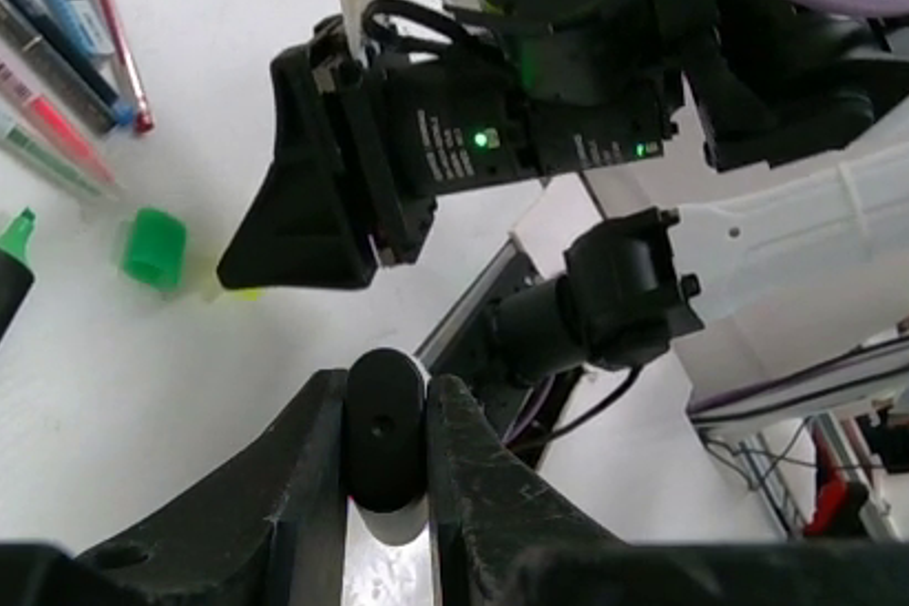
the green cap located at (153, 259) est. width: 24 mm
distance camera to the green cap located at (153, 259): 380 mm
